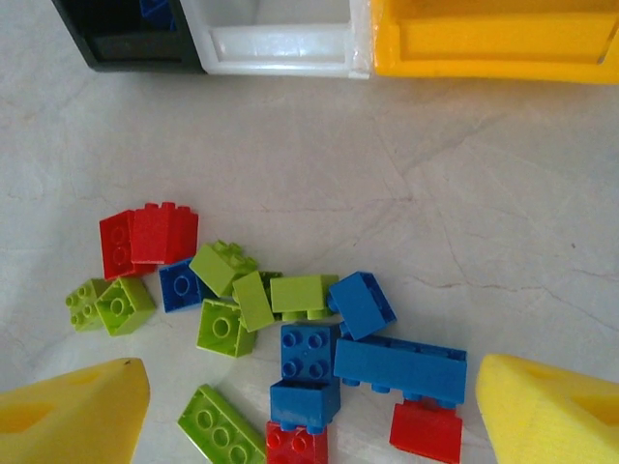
In this picture, how far from the camera is point <183, 344> in centimeters? Roughly is fine.
about 28 cm
Is the long blue brick at <401, 369> less than 10 cm out from the lens? (Y/N)
N
Could you check which is nearer to the camera, point <597, 210> or point <249, 354>?
point <597, 210>
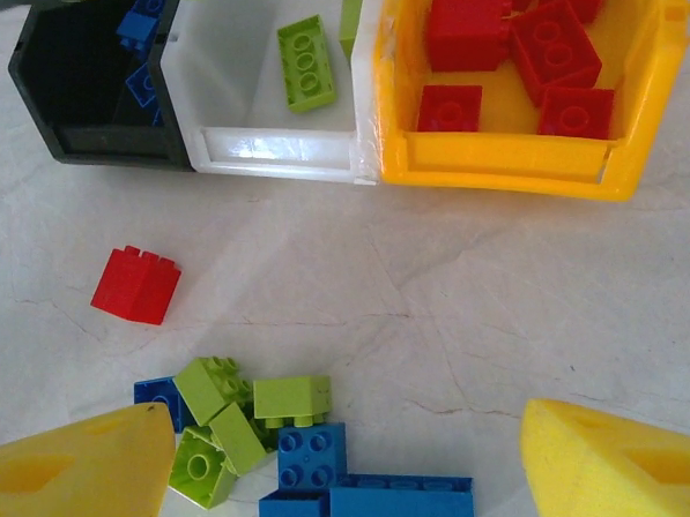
In this picture, how far from the camera is the single red lego at <136, 284> in centimeters? Roughly is fine.
about 27 cm
Is point <349, 417> less than 18 cm out from the lens? (Y/N)
N
Could you check which is nearer to the camera, point <607, 435> or point <453, 23>?
point <607, 435>
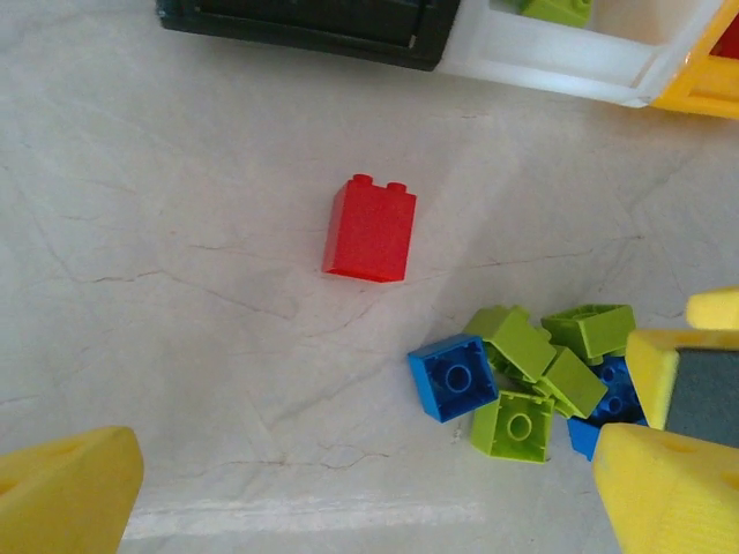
In this picture, how far from the camera is the lone red brick at <370, 229> in centimeters? Roughly is fine.
about 19 cm
Is point <652, 423> less than 20 cm out from the lens? (Y/N)
Y
